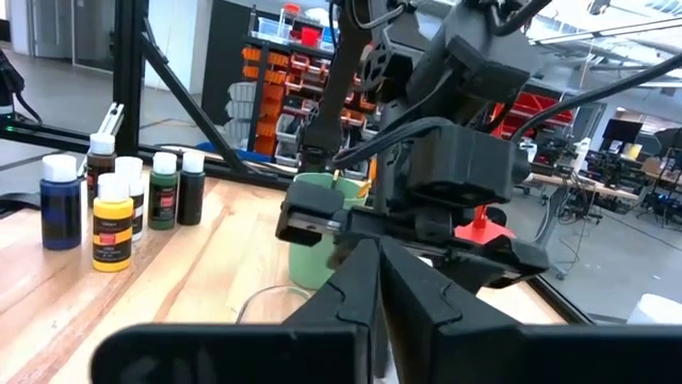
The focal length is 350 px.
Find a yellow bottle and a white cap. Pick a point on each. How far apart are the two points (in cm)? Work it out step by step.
Yellow bottle: pixel (112, 206), depth ≈ 33.7 cm
White cap: pixel (58, 163), depth ≈ 34.6 cm
Offset in the image plane ≈ 7.5 cm
Depth offset = 34.6 − 33.7 = 0.9 cm
Total distance = √(offset in the image plane² + depth offset²) = √(7.5² + 0.9²) = 7.6 cm
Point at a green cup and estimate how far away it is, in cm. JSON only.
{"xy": [309, 271], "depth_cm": 40.0}
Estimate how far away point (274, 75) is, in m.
2.447
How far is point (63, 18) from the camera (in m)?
4.271
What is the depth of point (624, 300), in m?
2.411
